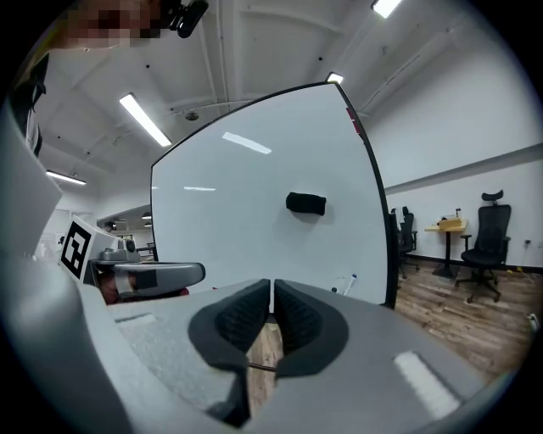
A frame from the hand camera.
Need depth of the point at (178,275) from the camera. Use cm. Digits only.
11.9
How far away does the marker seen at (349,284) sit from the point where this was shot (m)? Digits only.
0.356
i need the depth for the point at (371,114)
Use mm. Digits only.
1995
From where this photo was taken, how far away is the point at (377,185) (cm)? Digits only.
34.0
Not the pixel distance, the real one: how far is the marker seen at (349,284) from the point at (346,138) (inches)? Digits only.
19.6
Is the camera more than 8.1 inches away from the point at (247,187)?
yes
